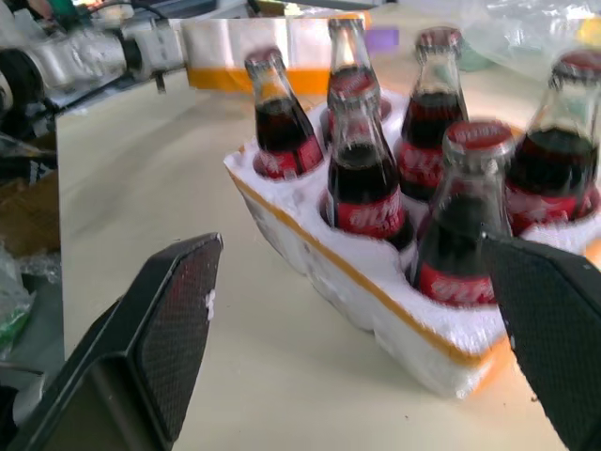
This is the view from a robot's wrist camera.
spatial distance the spot at (x=485, y=44) to the spot at (x=256, y=39) (cm)	30.0
farther from camera (the spot at (x=537, y=149) vs the spot at (x=346, y=395))	spot at (x=346, y=395)
the spot at (x=438, y=209) z distance from camera (cm)	17.6
the spot at (x=329, y=309) behind the spot at (x=568, y=373) (depth) (cm)	23.2
camera range to the spot at (x=256, y=39) (cm)	50.9
